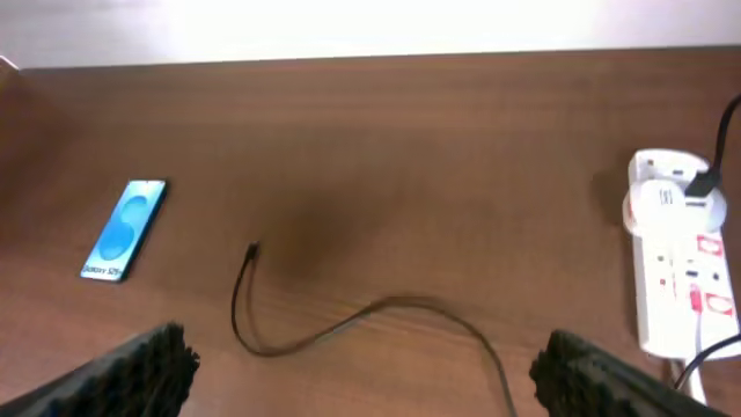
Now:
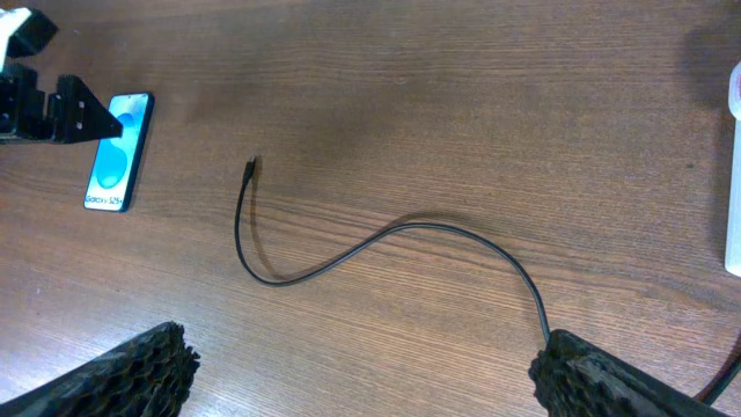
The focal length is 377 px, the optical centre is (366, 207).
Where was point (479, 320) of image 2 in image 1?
[451, 391]
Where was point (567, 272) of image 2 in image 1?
[522, 349]
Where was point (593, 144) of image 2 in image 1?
[536, 246]
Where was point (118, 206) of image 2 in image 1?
[116, 277]
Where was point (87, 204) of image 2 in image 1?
[83, 273]
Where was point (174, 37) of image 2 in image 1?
[196, 140]
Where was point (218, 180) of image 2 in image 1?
[220, 259]
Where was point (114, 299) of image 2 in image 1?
hidden
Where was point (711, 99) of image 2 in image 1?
[614, 219]
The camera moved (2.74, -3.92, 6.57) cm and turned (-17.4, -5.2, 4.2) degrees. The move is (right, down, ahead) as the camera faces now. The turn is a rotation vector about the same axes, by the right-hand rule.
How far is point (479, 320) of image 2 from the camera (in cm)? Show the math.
Same point in image 1: (451, 391)
Lens distortion: small
Without the rotation = (451, 391) rotated by (17.4, 5.2, -4.2) degrees = (487, 260)
Parallax in y = 260 - 320 = -60 px
Pixels from centre = 260 - 207 = 53 px
Depth = (focal length · move down - pixels from centre · move ahead) / parallax = (377 · (-3.92) - 53 · 6.57) / (-60) = (-1477.84 - 348.21) / (-60) = -1826.05 / (-60) = 30.4 cm
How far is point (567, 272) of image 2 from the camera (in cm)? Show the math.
Same point in image 1: (522, 349)
Lens distortion: small
Without the rotation = (522, 349) rotated by (17.4, 5.2, -4.2) degrees = (559, 219)
Parallax in y = 219 - 272 = -53 px
Pixels from centre = 219 - 207 = 12 px
Depth = (focal length · move down - pixels from centre · move ahead) / parallax = (377 · (-3.92) - 12 · 6.57) / (-53) = (-1477.84 - 78.84) / (-53) = -1556.68 / (-53) = 29.4 cm
